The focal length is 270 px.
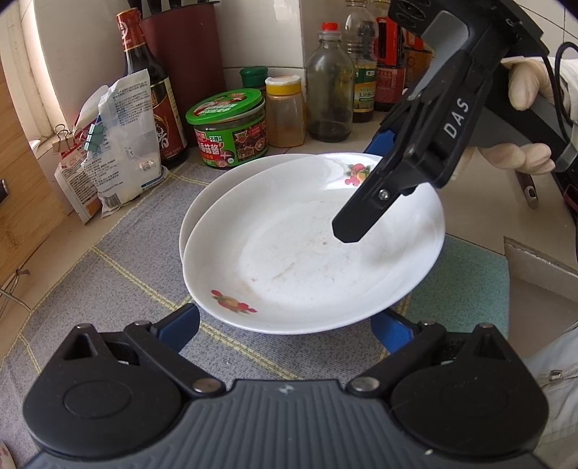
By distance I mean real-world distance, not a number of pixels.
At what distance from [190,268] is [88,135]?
234 millimetres

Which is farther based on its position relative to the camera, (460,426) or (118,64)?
(118,64)

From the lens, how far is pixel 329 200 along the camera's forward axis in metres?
0.215

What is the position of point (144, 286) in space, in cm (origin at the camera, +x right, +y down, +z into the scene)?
(-13.0, 4.1, 22.0)

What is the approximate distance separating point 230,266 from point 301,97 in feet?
0.860

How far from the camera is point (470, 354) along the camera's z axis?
2.59 inches

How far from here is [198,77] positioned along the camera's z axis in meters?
0.328

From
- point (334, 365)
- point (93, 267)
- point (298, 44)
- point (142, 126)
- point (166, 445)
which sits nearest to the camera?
point (166, 445)

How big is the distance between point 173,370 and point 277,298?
10.0 centimetres

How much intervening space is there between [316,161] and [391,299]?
144mm

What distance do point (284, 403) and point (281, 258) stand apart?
0.135 m

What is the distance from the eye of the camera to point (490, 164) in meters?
0.329

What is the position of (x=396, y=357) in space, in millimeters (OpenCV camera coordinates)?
(33, 35, 71)

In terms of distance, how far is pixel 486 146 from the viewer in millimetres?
137

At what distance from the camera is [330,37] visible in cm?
26.4

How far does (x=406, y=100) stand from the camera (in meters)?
0.165

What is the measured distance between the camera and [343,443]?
0.041 m

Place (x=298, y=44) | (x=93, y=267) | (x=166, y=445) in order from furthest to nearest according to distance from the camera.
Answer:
1. (x=298, y=44)
2. (x=93, y=267)
3. (x=166, y=445)

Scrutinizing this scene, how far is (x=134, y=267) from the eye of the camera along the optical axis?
0.237 metres

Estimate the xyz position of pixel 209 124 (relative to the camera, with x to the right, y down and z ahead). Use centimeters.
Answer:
(-9.2, -14.0, 29.0)

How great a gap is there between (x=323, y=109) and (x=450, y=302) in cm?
28.9

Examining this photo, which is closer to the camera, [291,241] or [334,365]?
[334,365]

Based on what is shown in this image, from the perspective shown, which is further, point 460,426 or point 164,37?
point 164,37
